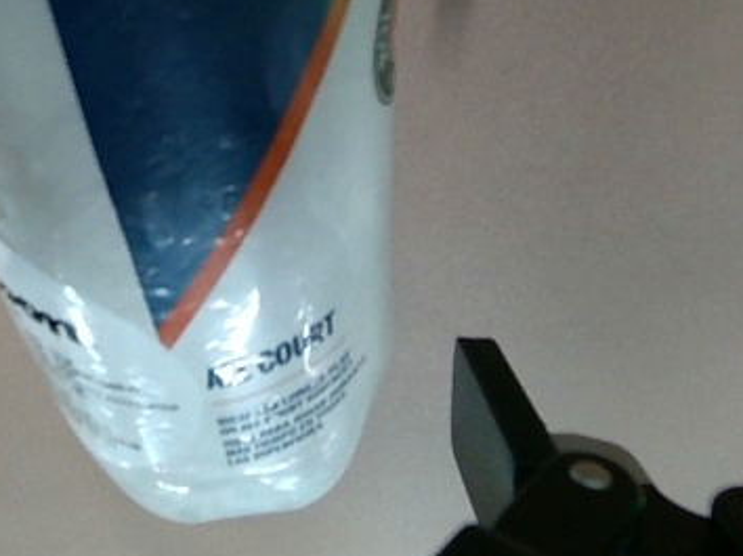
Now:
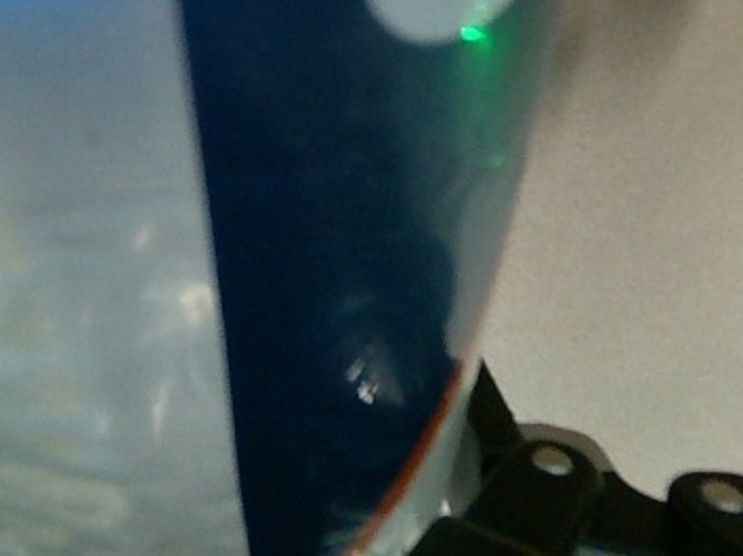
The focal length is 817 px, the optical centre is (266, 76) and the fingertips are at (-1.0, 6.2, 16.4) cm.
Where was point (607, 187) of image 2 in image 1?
[583, 27]
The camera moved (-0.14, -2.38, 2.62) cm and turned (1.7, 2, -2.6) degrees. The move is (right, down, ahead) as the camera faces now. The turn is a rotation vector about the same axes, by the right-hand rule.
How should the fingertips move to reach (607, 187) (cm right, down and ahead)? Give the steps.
In image 1: (583, 27)
Lens distortion: small
Corrected for the turn = (583, 27) rotated by (-1.7, -2, 2.6) degrees = (552, 65)
Parallax in y = 65 - 187 = -122 px
Pixels from centre = 65 - 76 = -11 px
Depth = (focal length * move down - pixels from centre * move ahead) / parallax = (817 * (-2.38) - (-11) * 2.62) / (-122) = (-1944.46 - (-28.82)) / (-122) = -1915.64 / (-122) = 15.7 cm
Right of the camera = (x - centre x) * depth / focal length = (607 - 266) * 15.7 / 817 = 6.6 cm
Down from the camera = (y - centre y) * depth / focal length = (187 - 76) * 15.7 / 817 = 2.1 cm
From the fingertips = (right, down, depth) - fingertips = (6.6, 2.1, 15.7) - (-1.0, 6.2, 16.4) = (7.6, -4.1, -0.7) cm
Between the fingers? no
